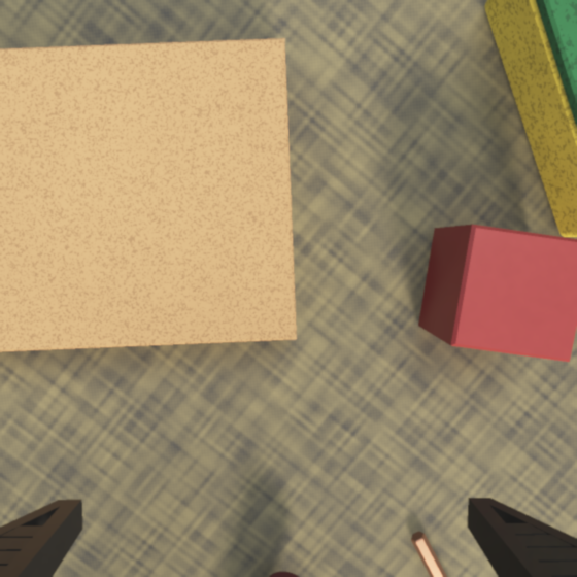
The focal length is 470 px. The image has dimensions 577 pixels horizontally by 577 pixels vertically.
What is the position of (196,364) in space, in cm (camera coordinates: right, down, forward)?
(-4.0, 3.3, 20.5)

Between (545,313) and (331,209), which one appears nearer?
(545,313)

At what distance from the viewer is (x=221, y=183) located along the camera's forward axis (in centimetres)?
16.9

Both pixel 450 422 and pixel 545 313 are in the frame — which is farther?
pixel 450 422

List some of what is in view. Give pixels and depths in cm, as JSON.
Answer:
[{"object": "box", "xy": [144, 195], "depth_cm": 16.9}, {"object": "block", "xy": [502, 291], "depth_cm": 16.1}]

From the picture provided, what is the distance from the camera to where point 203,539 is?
0.697 feet

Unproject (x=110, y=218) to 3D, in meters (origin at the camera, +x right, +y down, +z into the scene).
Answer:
(-0.064, -0.025, 0.170)

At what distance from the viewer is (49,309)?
17.2cm

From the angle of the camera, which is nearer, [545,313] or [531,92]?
[545,313]

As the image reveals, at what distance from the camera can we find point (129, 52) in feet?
0.539

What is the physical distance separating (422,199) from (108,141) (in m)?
0.125

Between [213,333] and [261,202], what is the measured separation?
5.1 centimetres

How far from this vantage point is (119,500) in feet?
0.690

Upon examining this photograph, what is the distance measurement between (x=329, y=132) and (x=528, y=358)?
130 millimetres

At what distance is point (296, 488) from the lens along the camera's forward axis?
0.211 metres

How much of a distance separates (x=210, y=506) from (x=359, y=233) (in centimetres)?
13.7

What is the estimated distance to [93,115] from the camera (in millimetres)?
166

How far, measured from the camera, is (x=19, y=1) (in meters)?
0.190
